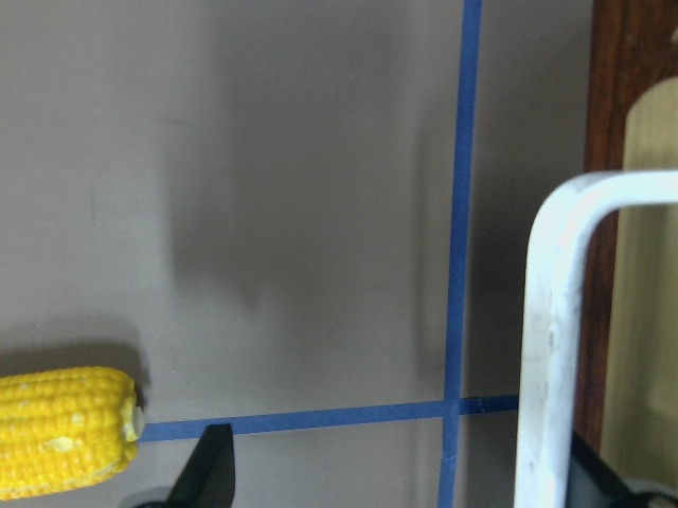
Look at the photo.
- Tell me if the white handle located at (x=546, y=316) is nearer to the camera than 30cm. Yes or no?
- yes
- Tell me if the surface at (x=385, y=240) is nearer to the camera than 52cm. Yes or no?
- yes
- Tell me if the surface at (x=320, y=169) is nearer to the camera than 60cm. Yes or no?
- yes
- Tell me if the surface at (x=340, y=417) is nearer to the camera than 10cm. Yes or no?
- no
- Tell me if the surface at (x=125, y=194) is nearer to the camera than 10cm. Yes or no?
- no
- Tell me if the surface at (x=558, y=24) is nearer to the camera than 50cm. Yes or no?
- yes
